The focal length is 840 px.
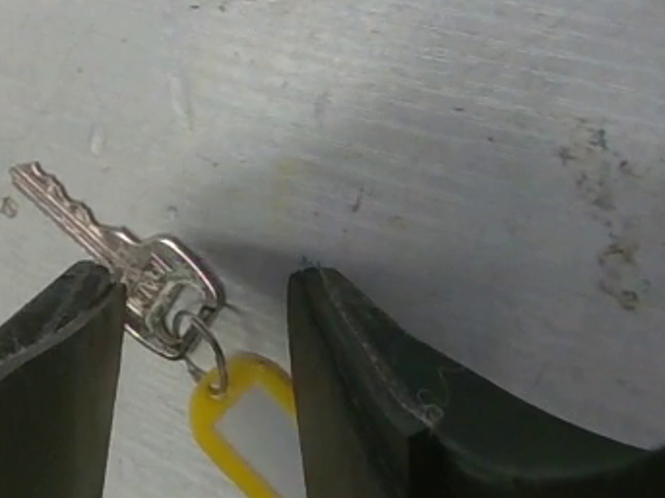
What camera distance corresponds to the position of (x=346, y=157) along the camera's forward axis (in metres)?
0.141

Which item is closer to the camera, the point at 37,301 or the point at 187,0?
the point at 37,301

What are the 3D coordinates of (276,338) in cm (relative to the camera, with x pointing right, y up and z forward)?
(-1.1, -1.7, 16.2)

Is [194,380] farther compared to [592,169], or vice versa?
[194,380]

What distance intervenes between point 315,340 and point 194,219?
2.03 inches

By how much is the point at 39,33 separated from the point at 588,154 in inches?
4.01

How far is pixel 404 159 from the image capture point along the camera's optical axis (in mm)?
137

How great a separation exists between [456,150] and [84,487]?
0.242 ft

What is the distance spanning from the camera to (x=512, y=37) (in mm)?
124

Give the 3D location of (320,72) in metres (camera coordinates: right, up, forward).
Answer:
(-0.002, 0.029, 0.137)

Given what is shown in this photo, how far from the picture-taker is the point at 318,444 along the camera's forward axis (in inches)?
4.57

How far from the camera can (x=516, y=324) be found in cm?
14.2

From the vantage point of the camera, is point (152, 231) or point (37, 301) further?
point (152, 231)

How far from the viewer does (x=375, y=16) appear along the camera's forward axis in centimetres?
13.0

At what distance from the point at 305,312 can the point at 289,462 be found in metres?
0.056

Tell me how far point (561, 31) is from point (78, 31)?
86mm

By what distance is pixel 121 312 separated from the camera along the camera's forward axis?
0.492 ft

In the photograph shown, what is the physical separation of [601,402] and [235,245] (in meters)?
0.067

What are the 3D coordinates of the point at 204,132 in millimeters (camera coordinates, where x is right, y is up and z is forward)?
(-23, 21, 150)

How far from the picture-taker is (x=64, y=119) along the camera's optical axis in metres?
0.161

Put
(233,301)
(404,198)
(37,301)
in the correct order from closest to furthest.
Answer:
(37,301) < (404,198) < (233,301)

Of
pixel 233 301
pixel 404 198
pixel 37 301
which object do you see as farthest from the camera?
pixel 233 301

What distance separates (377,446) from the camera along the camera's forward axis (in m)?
0.076
